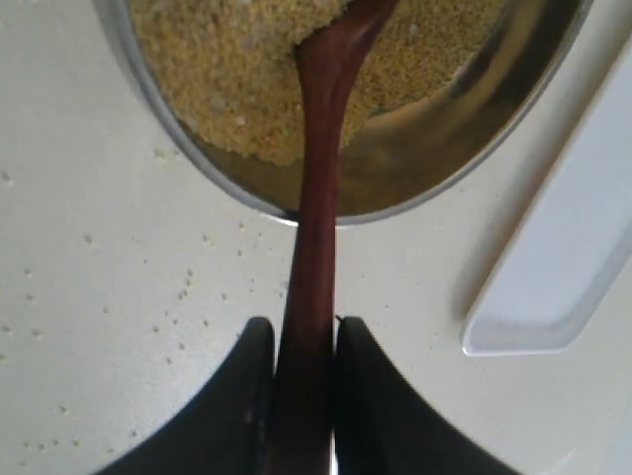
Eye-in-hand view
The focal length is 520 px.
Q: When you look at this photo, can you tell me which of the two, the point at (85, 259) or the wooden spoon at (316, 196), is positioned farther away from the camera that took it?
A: The more distant is the point at (85, 259).
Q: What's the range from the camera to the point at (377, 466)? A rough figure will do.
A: Somewhere near 66mm.
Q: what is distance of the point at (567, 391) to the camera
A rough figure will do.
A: Its depth is about 570mm.
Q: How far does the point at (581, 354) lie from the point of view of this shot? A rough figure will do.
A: 537mm, roughly.
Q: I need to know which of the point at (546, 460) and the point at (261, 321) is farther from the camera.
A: The point at (546, 460) lies farther out.
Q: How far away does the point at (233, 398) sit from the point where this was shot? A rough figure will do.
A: The depth is 83mm.
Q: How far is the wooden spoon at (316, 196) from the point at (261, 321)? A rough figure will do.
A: approx 30mm
